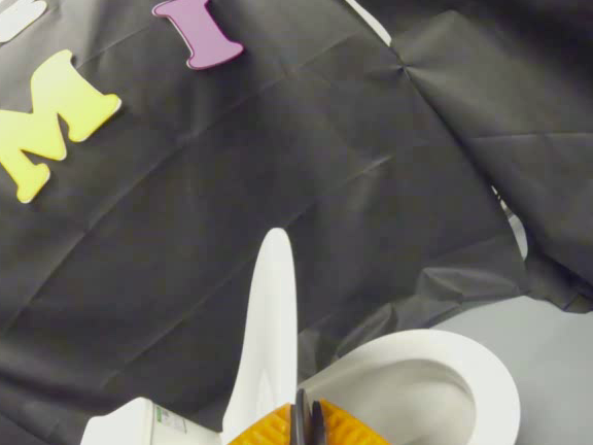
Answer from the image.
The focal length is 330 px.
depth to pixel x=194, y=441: 43 centimetres.
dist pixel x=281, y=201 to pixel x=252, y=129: 25 centimetres.
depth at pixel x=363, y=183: 96 centimetres.
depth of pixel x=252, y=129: 86 centimetres.
